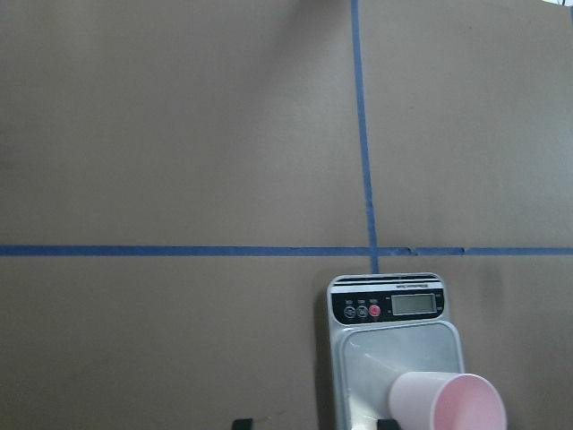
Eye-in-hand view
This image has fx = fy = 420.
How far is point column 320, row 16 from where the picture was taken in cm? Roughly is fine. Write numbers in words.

Fifty-two centimetres.

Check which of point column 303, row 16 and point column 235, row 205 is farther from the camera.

Point column 303, row 16.

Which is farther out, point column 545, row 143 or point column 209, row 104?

Point column 545, row 143.

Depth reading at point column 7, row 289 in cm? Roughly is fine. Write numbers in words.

Thirty-seven centimetres.

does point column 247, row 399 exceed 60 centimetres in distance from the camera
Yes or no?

No.

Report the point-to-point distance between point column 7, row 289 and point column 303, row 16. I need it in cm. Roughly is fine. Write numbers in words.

Forty-four centimetres.

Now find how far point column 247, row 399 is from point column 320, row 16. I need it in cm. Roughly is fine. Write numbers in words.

Forty-five centimetres.

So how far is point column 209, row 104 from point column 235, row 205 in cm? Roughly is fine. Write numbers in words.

Twelve centimetres.

